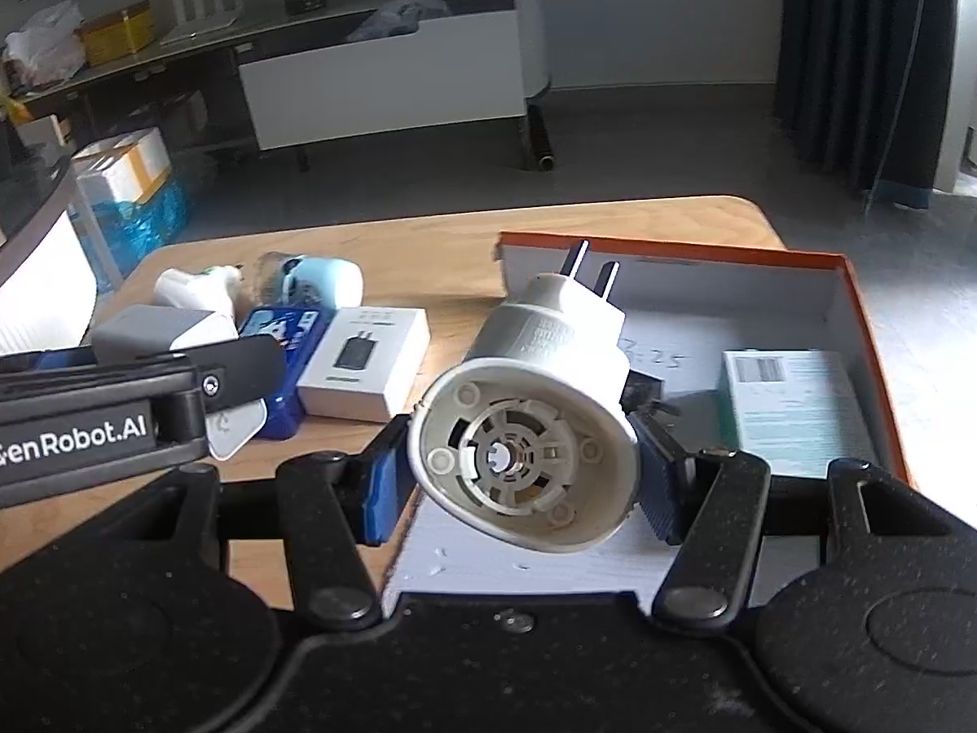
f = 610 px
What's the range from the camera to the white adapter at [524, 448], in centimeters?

11.9

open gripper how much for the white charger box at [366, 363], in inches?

2.5

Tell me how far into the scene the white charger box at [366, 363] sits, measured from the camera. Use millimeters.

329

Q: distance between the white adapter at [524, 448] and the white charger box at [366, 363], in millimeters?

226

